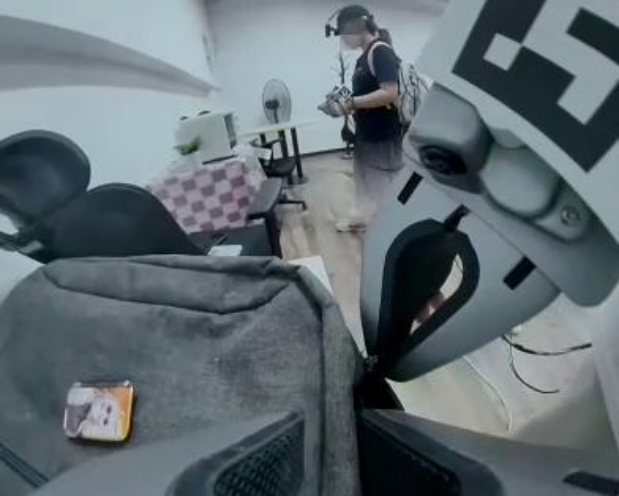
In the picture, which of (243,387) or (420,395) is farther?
(420,395)

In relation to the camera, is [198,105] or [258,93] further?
[258,93]

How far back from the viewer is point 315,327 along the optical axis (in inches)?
5.73

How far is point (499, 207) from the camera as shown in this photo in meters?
0.07

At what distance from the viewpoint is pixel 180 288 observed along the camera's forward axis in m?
0.20

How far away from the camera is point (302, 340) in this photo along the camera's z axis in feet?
0.47

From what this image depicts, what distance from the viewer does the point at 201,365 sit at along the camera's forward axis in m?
0.15

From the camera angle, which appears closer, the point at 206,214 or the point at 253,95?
the point at 206,214

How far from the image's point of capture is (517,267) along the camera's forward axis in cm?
7.3

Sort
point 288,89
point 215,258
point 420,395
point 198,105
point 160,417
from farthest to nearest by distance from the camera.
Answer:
point 288,89 → point 198,105 → point 420,395 → point 215,258 → point 160,417

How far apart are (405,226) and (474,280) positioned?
42mm

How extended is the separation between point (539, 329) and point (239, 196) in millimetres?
1830

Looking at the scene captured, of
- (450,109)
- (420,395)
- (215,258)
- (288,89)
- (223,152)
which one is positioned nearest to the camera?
(450,109)

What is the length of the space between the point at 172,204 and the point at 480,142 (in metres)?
1.60

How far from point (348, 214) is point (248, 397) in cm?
221.3

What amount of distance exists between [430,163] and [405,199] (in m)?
0.04

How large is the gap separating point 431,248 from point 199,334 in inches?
6.85

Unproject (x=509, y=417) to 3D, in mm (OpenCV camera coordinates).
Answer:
(753, 608, 569)

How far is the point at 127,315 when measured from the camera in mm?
176

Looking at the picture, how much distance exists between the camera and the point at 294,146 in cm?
348.7

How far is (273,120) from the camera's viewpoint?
3.85 metres

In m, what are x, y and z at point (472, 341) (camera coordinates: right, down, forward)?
(0.071, 0.039, 0.084)

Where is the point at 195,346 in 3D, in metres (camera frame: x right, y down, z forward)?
(-0.090, 0.073, 0.166)
